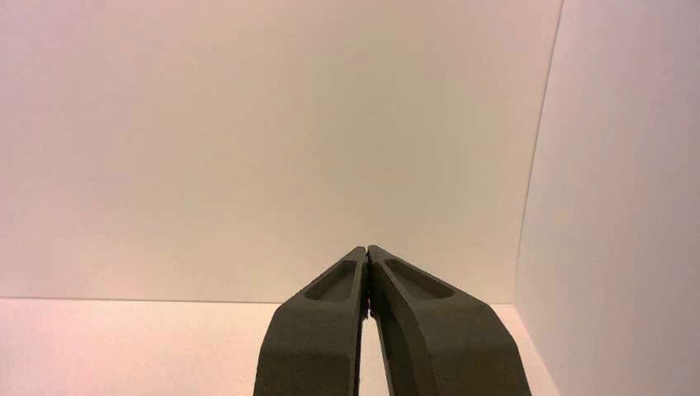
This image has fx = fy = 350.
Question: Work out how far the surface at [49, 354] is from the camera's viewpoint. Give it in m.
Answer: 0.546 meters

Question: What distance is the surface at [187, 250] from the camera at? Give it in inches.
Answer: 21.9 inches

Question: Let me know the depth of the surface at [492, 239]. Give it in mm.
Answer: 567 millimeters

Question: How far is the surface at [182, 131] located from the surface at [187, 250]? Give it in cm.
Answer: 19.1 centimeters

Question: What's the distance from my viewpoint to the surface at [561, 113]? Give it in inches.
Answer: 18.1 inches

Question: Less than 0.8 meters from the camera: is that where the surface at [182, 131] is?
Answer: yes

